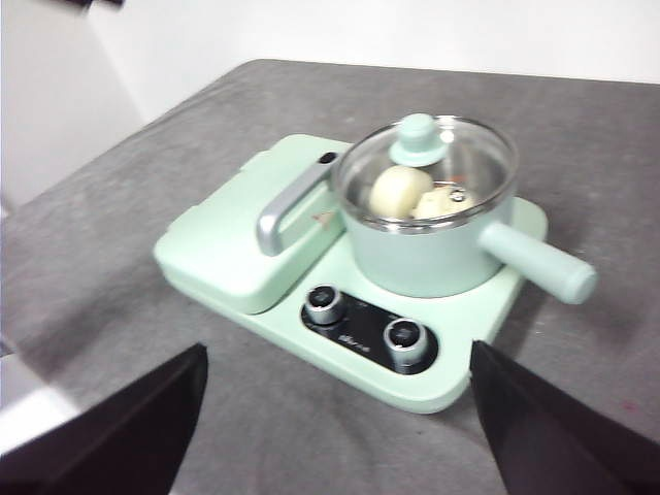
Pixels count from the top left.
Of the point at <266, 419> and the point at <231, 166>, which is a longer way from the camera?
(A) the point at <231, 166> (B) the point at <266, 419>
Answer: A
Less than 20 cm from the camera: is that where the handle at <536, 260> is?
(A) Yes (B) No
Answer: B
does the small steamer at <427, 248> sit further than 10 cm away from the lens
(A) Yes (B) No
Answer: A
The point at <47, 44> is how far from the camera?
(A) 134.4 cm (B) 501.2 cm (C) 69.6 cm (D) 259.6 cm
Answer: A
